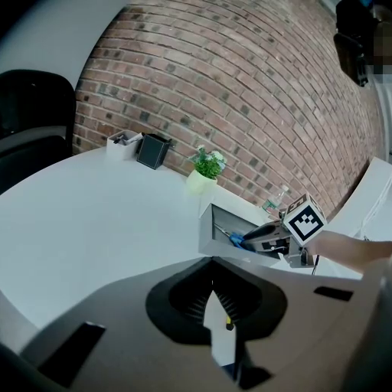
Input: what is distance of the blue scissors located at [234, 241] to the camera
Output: The depth is 0.29 metres.
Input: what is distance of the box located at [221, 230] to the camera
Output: The depth is 0.33 metres.
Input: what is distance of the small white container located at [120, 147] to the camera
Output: The depth is 0.36 metres.
